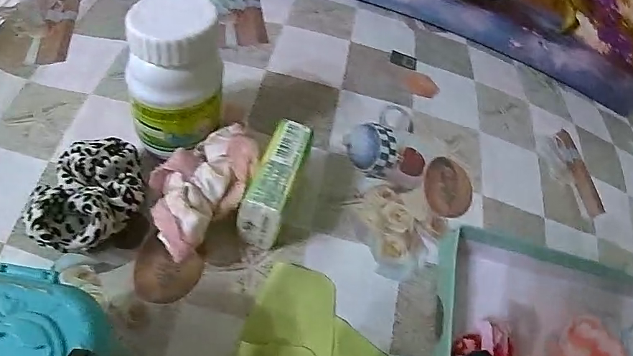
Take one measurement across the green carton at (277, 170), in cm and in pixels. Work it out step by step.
True span ≈ 7.9 cm
Endpoints: (249, 247), (296, 122)
Apparent span = √((296 − 249)² + (247 − 122)²) = 134 px
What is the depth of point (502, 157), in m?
0.332
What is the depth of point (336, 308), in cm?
25.7
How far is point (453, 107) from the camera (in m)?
0.351
